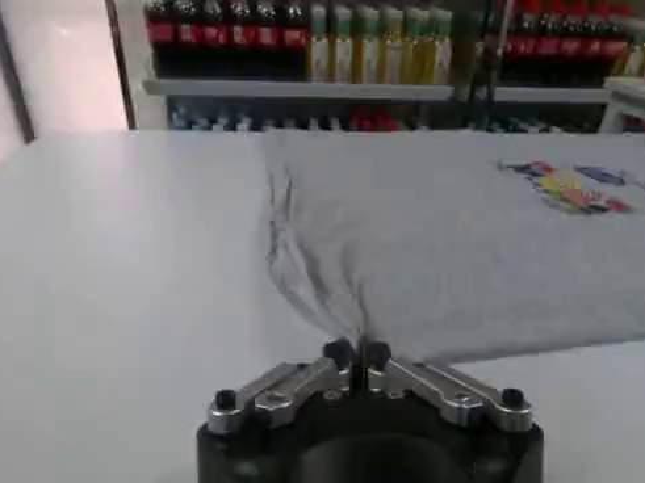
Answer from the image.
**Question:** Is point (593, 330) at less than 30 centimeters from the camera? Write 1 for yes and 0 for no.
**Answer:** 1

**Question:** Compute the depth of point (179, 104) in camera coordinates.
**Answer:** 133.4 centimeters

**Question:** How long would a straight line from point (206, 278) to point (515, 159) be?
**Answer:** 36.8 centimeters

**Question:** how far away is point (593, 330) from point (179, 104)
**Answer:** 132.9 centimeters

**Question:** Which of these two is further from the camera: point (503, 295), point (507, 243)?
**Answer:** point (507, 243)

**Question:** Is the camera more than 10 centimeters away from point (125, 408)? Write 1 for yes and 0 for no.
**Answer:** 1

